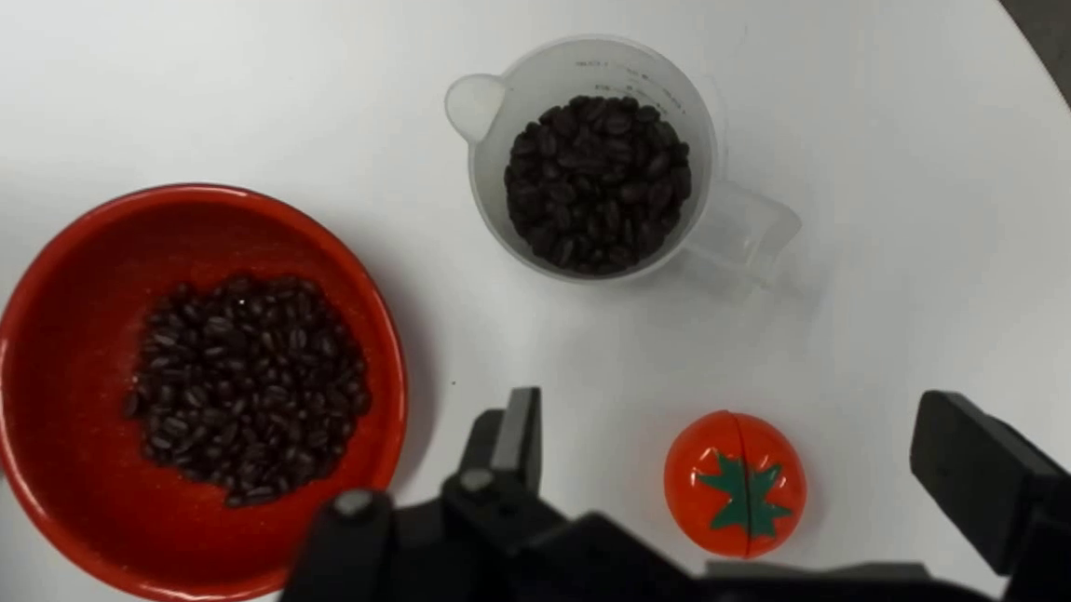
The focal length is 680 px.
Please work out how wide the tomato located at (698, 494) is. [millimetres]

59 millimetres

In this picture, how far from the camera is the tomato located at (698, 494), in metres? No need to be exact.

0.27 metres

